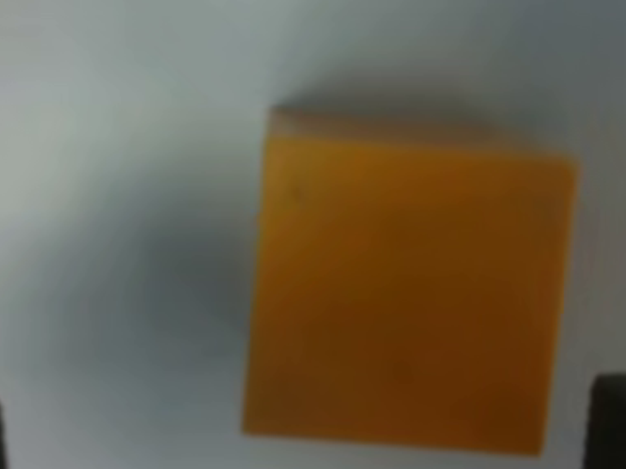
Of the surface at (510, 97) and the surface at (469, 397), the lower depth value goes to the surface at (469, 397).
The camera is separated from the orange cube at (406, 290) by 0.130 m.
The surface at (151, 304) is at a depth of 0.168 m.
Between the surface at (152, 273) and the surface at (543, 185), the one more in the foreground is the surface at (543, 185).
